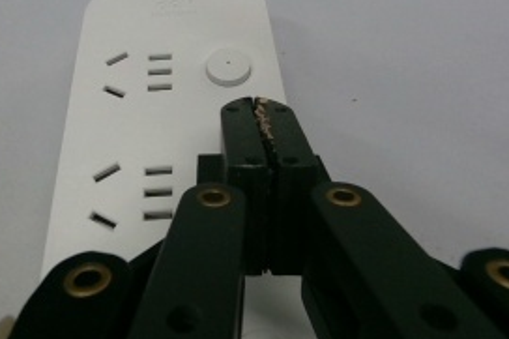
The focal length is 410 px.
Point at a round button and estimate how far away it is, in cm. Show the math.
Pixel: (227, 68)
Edge pixels: (206, 67), (249, 67)
Apparent span = 249 − 206 = 43 px
Physical span ≈ 1.3 cm
Depth = focal length × physical span / apparent span = 410 × 1.3 / 43 = 12.4 cm
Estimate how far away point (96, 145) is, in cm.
11.6
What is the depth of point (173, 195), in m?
0.105
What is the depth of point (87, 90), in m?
0.127
